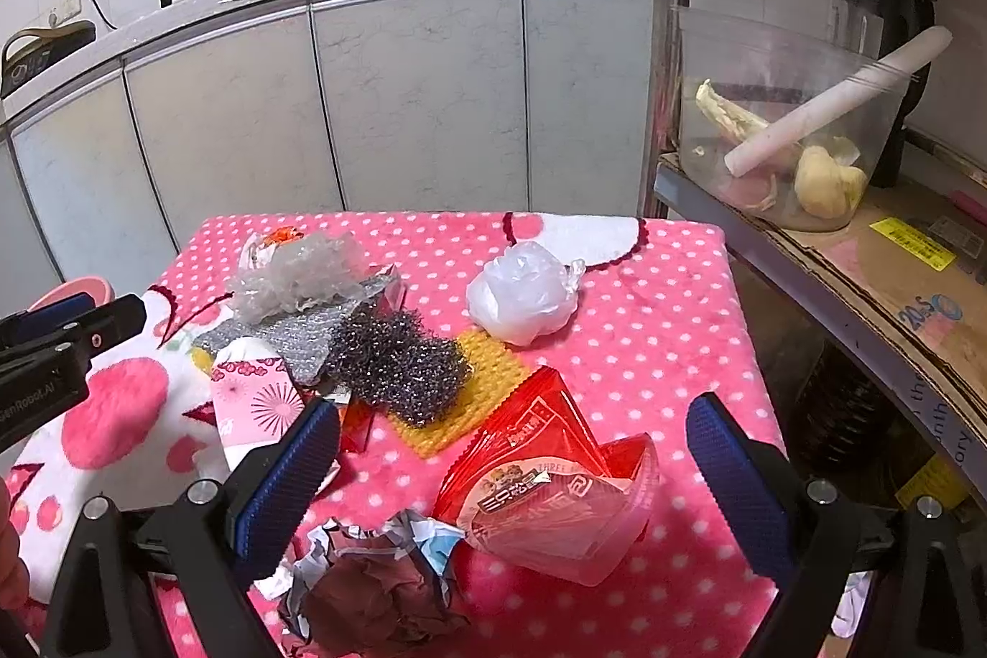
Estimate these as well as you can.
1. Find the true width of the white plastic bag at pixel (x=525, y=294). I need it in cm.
6.0
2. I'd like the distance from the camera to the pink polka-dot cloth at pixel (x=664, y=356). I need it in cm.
25.6
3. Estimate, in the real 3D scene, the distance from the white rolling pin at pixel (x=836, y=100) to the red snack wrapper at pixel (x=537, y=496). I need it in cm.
37.3
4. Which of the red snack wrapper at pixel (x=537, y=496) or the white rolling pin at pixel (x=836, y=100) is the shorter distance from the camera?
red snack wrapper
